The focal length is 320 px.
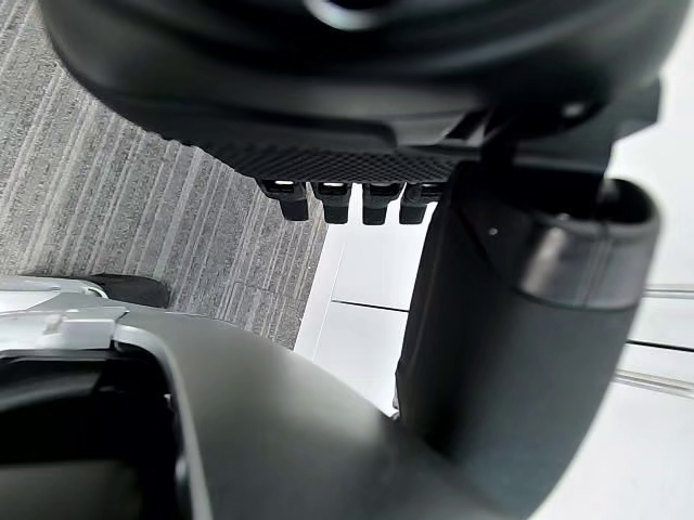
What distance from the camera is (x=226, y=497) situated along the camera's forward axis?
0.038 metres

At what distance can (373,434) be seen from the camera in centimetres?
5.5

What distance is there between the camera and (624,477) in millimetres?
220

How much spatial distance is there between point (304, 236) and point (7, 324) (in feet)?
1.970

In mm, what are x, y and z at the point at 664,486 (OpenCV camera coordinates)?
(197, 139, 202)

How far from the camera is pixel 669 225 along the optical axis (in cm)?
23.6

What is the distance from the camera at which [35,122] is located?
1.453 ft

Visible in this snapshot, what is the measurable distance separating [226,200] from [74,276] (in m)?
0.250

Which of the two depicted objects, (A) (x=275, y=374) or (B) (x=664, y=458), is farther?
(B) (x=664, y=458)

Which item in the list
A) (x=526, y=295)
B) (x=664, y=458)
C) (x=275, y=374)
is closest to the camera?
(x=526, y=295)

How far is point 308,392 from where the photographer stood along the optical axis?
0.062 m

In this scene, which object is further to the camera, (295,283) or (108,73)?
(295,283)

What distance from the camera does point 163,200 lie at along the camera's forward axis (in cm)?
52.7

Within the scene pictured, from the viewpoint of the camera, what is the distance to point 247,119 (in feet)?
0.178

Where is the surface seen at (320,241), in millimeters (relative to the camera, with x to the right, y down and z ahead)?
(-87, -71, 684)

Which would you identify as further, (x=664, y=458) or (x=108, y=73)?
(x=664, y=458)

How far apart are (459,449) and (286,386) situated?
0.033 m

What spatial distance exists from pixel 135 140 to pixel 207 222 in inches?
6.26

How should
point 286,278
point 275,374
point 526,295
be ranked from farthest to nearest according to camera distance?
point 286,278 → point 275,374 → point 526,295

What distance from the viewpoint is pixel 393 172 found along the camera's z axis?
0.270 ft

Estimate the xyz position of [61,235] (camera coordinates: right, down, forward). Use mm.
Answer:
(-436, -56, 463)

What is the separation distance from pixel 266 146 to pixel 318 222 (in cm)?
62.2

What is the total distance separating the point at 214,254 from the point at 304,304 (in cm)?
19.9
